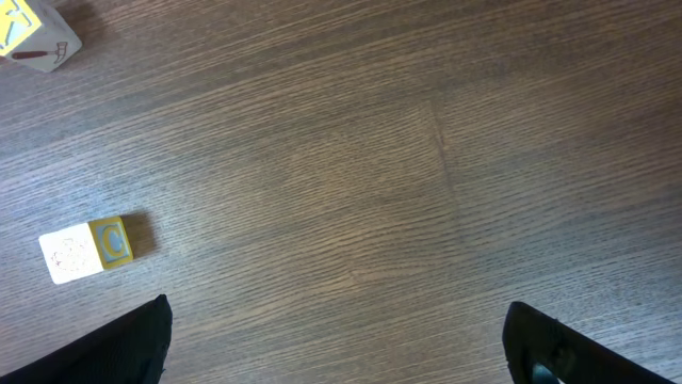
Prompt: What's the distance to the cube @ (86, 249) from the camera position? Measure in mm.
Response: 194

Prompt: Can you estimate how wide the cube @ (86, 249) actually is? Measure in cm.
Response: 2.9

